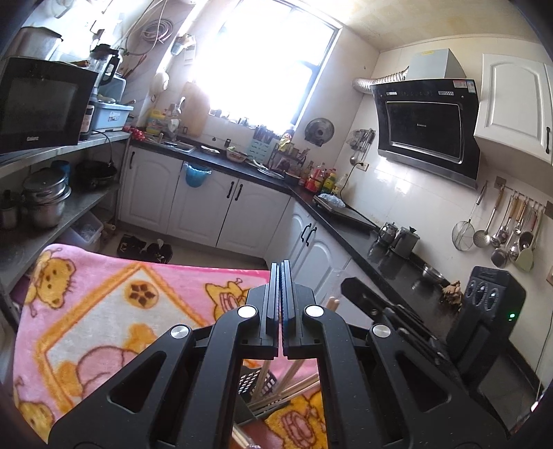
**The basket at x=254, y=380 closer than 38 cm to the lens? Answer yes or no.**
yes

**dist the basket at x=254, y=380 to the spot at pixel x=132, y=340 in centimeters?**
25.0 cm

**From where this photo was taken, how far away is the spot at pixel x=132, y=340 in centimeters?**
30.0 cm

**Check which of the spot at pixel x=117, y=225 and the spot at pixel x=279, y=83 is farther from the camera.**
the spot at pixel x=279, y=83

